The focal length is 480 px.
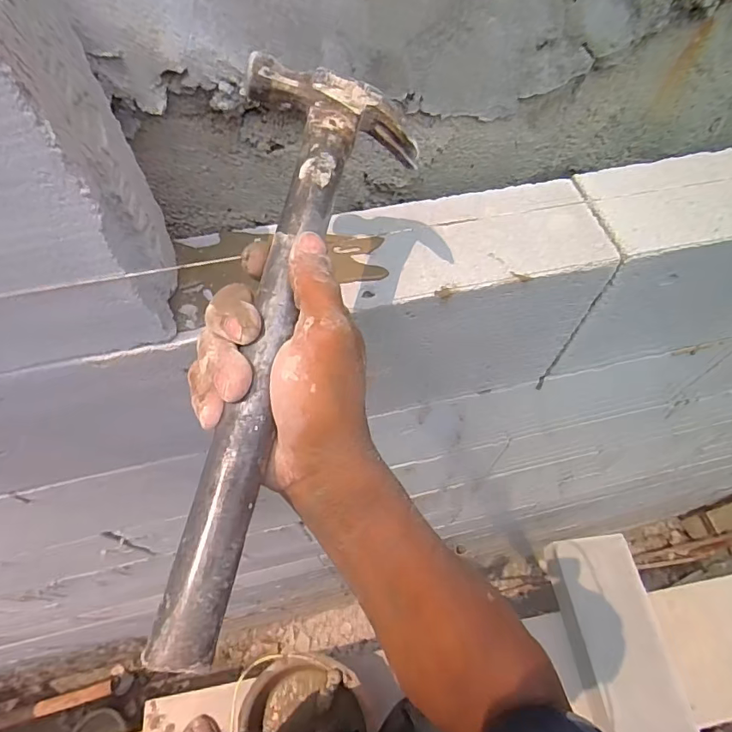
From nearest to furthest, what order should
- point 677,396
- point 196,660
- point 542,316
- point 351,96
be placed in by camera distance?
point 196,660, point 351,96, point 542,316, point 677,396

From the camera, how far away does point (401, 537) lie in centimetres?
23.7

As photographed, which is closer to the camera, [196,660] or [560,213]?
[196,660]

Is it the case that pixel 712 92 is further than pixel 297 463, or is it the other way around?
pixel 712 92

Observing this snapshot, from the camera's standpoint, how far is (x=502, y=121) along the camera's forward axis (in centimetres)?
39.2

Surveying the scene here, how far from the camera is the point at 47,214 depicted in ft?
0.743

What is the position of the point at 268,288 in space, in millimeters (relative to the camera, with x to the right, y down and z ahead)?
(-45, -36, 223)

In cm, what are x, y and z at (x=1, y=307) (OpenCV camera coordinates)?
(-20.6, -3.3, 27.0)

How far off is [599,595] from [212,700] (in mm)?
926

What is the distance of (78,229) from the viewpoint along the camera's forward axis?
23.6cm

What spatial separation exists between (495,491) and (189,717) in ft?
2.778

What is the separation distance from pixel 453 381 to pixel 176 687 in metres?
2.466

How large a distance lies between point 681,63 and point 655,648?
1167mm

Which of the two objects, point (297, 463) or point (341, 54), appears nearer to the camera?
point (297, 463)

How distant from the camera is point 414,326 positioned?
37.6cm

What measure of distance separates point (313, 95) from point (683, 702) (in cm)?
135.1

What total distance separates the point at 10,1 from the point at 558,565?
133.0cm

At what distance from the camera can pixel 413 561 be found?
0.243 metres

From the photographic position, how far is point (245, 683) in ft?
3.171

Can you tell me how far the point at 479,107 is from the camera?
375 millimetres

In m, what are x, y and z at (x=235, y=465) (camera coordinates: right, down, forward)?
(-0.054, 0.041, 0.196)

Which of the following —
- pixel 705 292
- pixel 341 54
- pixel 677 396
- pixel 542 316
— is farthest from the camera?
pixel 705 292

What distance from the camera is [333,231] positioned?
1.236 feet
